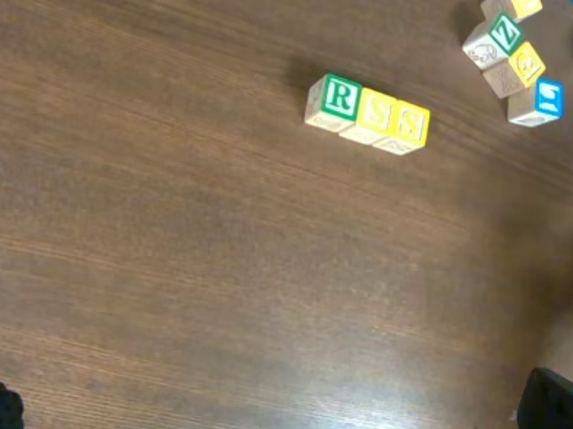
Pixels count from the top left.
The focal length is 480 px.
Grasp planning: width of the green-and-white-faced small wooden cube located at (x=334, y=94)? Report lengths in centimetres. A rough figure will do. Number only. 4
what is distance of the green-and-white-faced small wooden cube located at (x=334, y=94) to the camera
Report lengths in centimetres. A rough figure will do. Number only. 35
